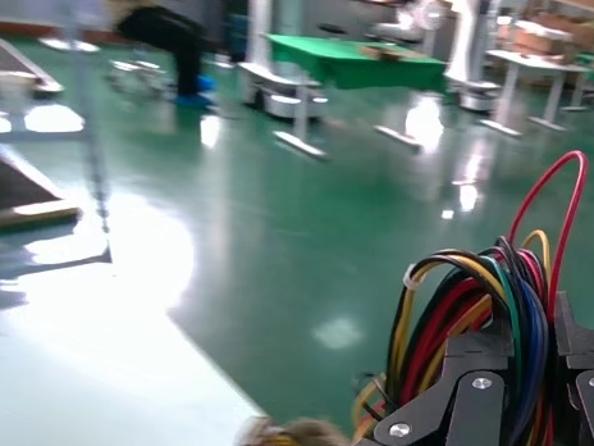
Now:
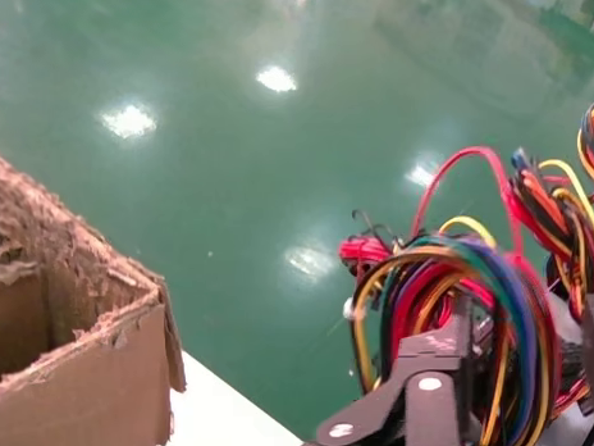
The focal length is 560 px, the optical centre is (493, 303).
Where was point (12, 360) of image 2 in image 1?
out of view
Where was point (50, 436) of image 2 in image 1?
out of view
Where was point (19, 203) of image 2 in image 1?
out of view
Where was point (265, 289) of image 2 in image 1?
out of view
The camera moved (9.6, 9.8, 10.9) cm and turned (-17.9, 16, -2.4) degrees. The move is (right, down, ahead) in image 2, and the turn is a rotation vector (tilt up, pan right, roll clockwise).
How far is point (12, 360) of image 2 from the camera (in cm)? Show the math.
Match in image 1: out of view, so can't triangulate
Depth ≈ 30.0 cm
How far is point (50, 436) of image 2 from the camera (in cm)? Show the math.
Match in image 1: out of view, so can't triangulate
Depth ≈ 25.9 cm
